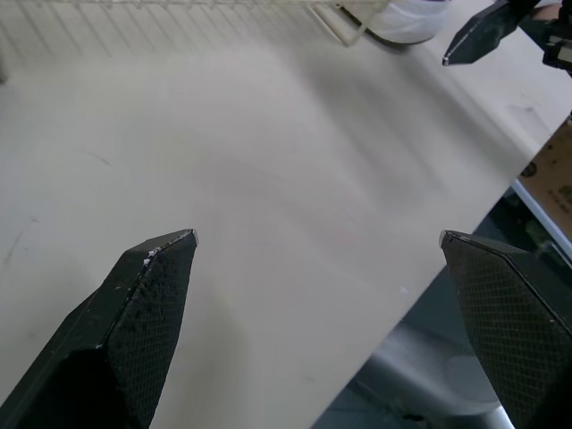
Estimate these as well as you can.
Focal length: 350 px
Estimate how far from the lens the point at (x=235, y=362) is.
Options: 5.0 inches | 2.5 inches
5.0 inches
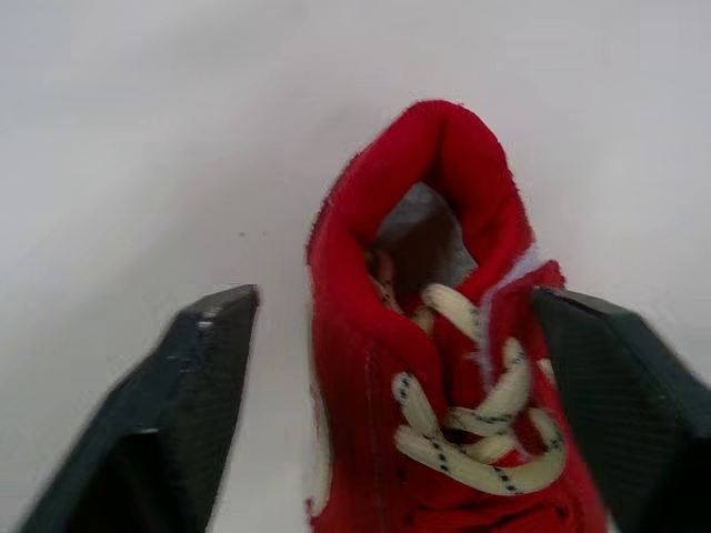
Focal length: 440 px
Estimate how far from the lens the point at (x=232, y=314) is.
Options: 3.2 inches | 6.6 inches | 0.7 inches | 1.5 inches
3.2 inches
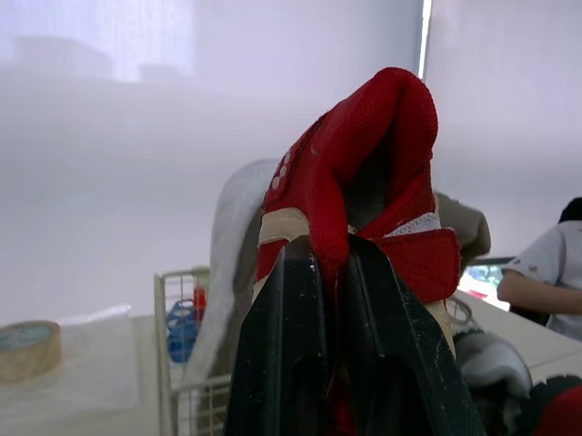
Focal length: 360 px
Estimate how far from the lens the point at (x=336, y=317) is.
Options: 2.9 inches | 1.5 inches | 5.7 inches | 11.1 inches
2.9 inches
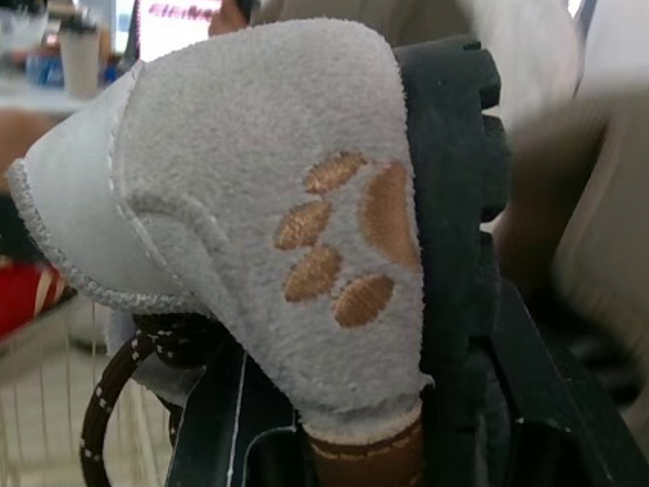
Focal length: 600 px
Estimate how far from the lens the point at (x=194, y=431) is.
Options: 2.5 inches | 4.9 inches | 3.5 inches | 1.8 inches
2.5 inches
